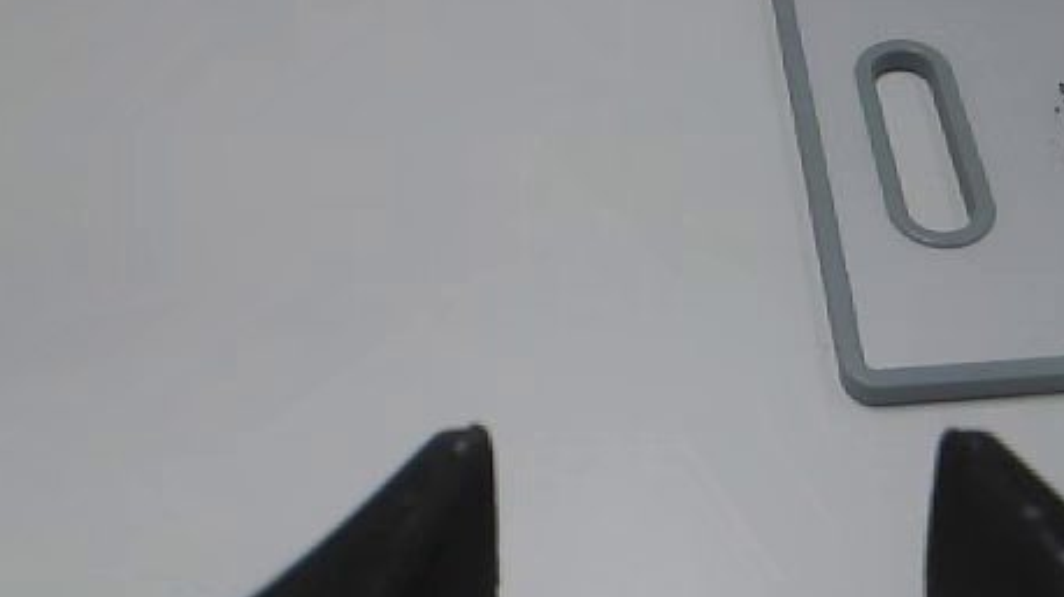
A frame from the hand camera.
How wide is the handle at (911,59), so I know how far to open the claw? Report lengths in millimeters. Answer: 41 millimeters wide.
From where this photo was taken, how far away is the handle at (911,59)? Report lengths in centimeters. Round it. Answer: I'd estimate 48 centimeters.
